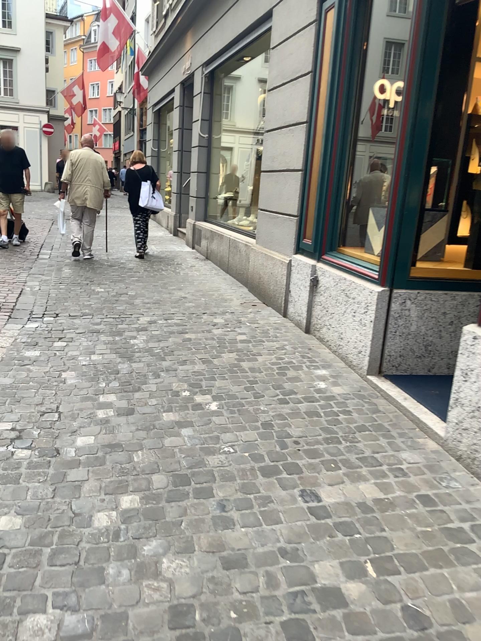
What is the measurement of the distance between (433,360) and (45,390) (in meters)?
2.49

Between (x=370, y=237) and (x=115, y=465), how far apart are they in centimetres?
287

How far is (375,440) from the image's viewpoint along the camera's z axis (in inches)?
109

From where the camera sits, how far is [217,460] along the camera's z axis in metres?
2.49

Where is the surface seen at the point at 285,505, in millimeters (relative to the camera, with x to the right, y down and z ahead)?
(188, 786, 2184)

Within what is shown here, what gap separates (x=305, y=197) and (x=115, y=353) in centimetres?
199

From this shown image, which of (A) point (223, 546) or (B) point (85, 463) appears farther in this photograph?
(B) point (85, 463)

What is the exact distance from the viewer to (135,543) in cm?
191

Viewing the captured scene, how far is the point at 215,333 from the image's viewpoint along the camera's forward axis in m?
4.43

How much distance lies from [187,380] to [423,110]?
7.15 ft

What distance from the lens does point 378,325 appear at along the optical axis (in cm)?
350

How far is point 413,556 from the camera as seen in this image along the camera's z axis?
1.92m

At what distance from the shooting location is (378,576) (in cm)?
182

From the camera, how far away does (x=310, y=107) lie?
14.1ft

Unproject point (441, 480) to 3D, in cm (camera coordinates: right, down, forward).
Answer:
(91, 76, 242)

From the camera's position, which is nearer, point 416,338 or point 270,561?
point 270,561

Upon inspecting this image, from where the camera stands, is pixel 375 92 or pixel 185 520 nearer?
pixel 185 520

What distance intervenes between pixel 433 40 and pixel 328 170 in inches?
51.6

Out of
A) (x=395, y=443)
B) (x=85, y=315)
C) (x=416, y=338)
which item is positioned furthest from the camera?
(x=85, y=315)

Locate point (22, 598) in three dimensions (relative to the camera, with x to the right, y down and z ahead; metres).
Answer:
(-0.66, 0.87, 1.64)

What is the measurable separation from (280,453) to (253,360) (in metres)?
1.30

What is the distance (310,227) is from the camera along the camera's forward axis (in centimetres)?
442

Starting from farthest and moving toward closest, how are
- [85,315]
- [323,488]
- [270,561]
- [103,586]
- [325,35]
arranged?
[85,315] → [325,35] → [323,488] → [270,561] → [103,586]
